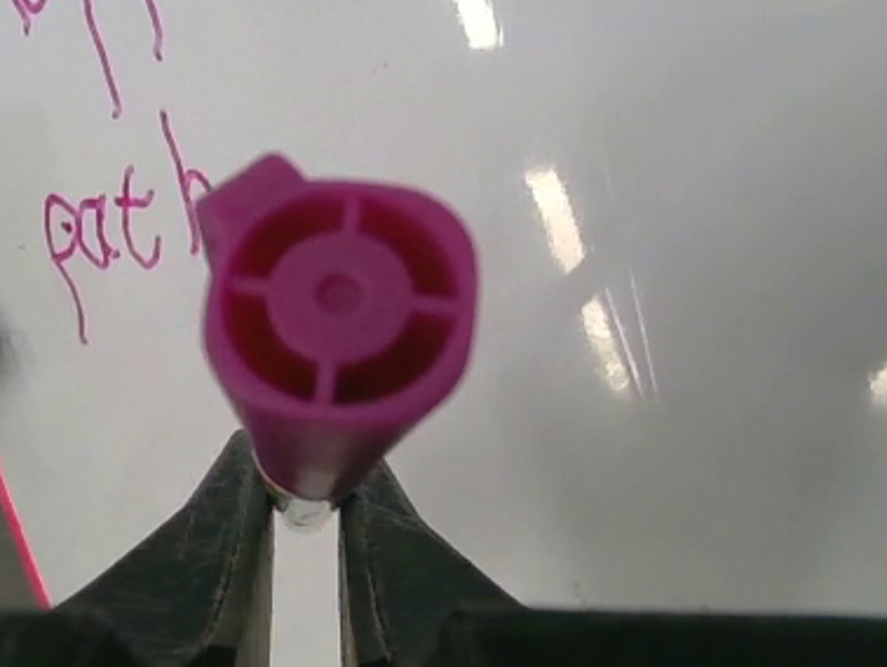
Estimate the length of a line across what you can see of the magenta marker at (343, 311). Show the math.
Real size ≈ 1.7 cm
Opposite edges: (217, 372), (473, 250)
Size in pixels = sqrt((473 - 217)^2 + (372 - 250)^2) = 284 px
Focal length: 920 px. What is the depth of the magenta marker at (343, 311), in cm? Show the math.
Distance from the camera = focal length * real size / size in pixels = 920 * 1.7 / 284 = 5.5 cm
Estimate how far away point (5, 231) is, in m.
0.30
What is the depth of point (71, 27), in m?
0.25
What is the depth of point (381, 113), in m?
0.20
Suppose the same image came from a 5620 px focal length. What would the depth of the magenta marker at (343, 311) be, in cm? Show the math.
Distance from the camera = focal length * real size / size in pixels = 5620 * 1.7 / 284 = 33.6 cm
